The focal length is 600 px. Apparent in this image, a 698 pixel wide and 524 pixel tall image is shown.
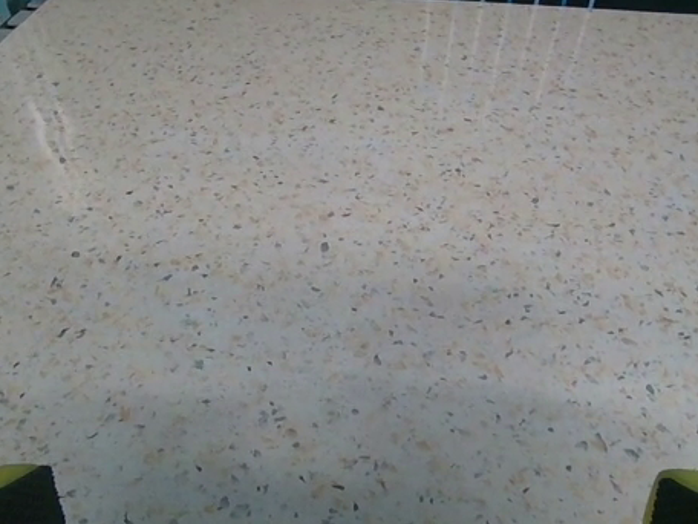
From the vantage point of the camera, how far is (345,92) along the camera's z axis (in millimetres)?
323

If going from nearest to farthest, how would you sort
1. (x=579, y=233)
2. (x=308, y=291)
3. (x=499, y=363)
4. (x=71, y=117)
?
1. (x=499, y=363)
2. (x=308, y=291)
3. (x=579, y=233)
4. (x=71, y=117)

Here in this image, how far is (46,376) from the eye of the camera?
19.6 cm

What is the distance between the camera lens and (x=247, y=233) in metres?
0.24

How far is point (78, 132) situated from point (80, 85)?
0.158 ft

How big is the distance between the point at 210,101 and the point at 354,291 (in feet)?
0.50

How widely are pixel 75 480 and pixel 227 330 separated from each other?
0.07 meters

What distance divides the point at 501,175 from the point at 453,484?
5.94 inches

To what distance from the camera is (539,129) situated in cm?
30.0

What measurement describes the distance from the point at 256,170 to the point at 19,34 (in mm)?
214

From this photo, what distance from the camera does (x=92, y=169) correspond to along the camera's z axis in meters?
0.28

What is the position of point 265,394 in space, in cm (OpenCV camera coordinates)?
(-2.7, 4.3, 19.2)

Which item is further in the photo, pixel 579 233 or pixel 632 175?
pixel 632 175

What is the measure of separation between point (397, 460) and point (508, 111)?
205 mm

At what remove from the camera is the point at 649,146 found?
0.29 metres

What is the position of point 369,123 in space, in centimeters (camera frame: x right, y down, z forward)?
(1.0, -7.0, 30.3)

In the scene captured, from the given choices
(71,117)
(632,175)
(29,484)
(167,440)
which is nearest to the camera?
(29,484)

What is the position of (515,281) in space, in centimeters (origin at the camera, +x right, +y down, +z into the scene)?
(6.3, 0.7, 22.8)

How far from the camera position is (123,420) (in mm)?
184

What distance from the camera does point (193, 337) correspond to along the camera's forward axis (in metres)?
0.21

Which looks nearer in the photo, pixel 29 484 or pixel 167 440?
pixel 29 484

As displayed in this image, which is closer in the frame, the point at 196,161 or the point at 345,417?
the point at 345,417

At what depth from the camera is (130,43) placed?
0.36 metres
